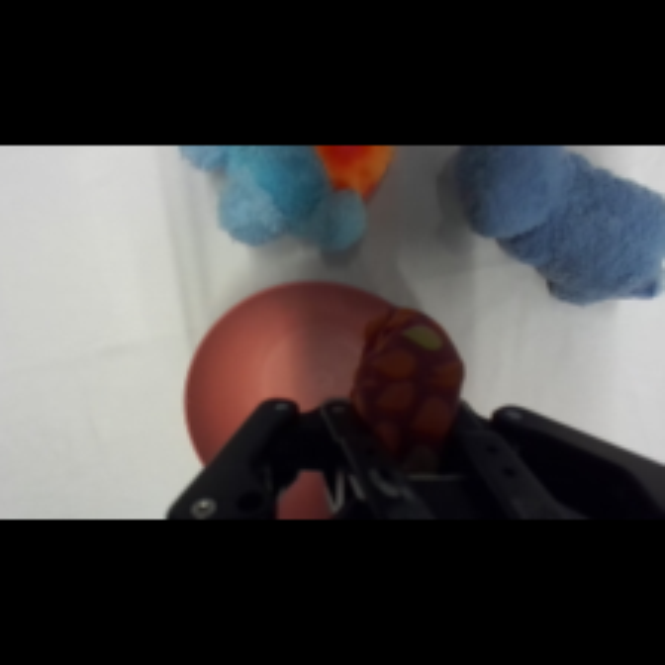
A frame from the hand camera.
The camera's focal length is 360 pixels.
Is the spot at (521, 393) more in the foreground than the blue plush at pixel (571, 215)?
No
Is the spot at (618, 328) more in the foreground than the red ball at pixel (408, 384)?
No
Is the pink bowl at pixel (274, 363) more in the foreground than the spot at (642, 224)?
No
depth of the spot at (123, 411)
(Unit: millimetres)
It's about 312 mm away.
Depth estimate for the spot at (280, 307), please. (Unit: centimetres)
25.0 cm, roughly.
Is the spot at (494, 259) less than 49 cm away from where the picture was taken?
Yes
